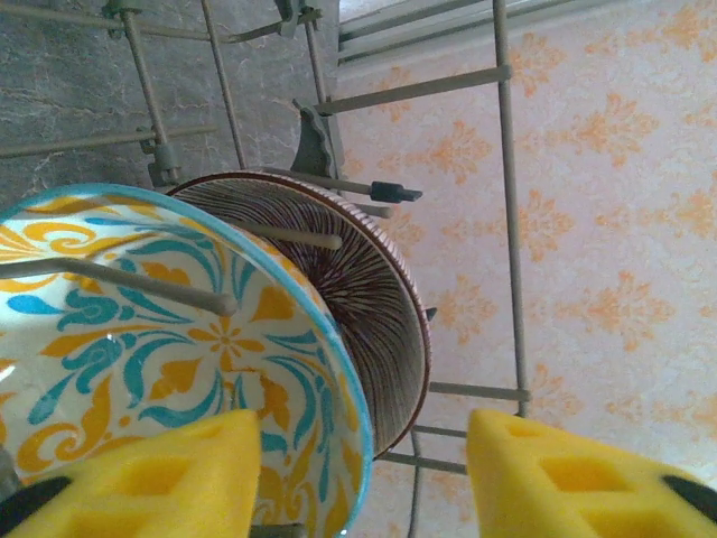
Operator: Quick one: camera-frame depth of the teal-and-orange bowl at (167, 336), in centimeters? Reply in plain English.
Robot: The distance from the camera to the teal-and-orange bowl at (167, 336) is 15.8 cm.
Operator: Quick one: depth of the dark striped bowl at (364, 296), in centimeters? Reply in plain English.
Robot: The distance from the camera to the dark striped bowl at (364, 296) is 14.5 cm.
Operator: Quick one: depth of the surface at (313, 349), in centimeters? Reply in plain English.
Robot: The distance from the camera to the surface at (313, 349) is 14.2 cm.
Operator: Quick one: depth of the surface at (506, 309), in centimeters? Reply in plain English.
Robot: The distance from the camera to the surface at (506, 309) is 36.2 cm.
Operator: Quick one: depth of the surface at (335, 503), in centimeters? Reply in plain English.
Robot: The distance from the camera to the surface at (335, 503) is 12.2 cm.
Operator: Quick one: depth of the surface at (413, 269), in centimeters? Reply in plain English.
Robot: The distance from the camera to the surface at (413, 269) is 40.1 cm.
